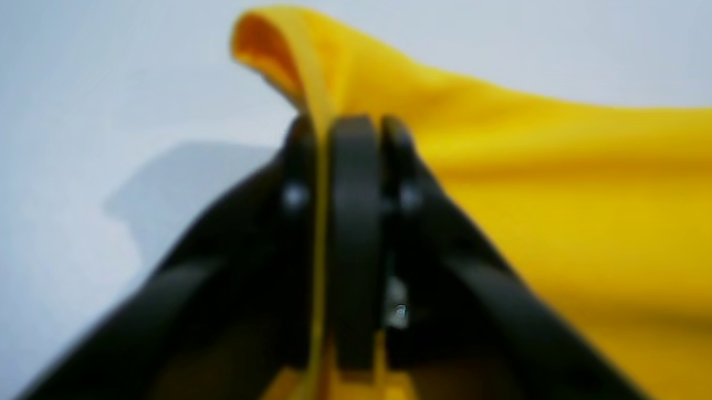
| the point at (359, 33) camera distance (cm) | 17.2 |
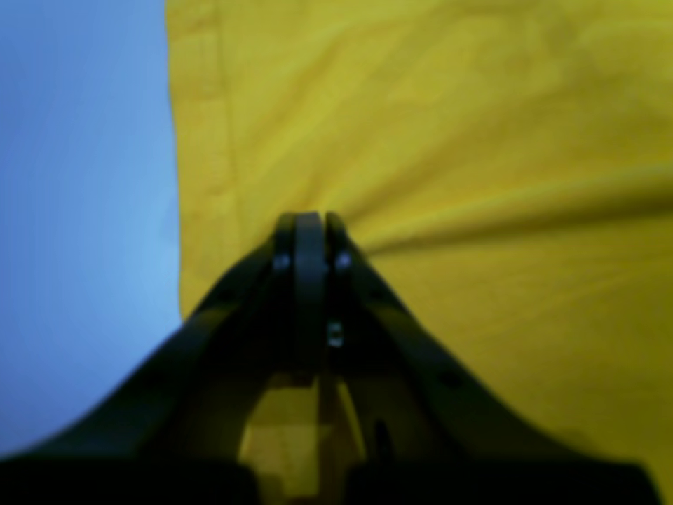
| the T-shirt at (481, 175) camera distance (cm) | 14.3 |
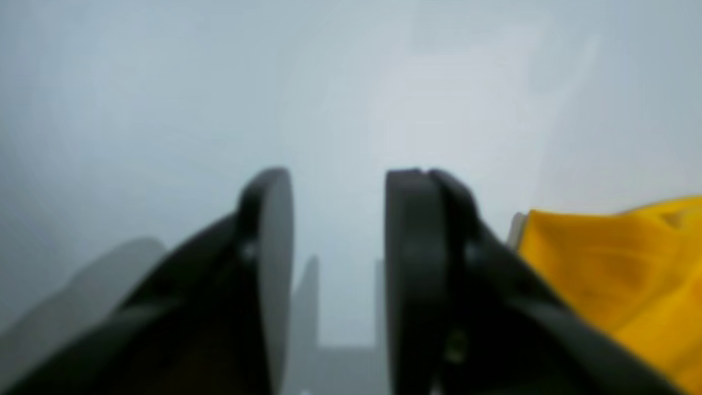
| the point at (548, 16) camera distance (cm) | 21.5 |
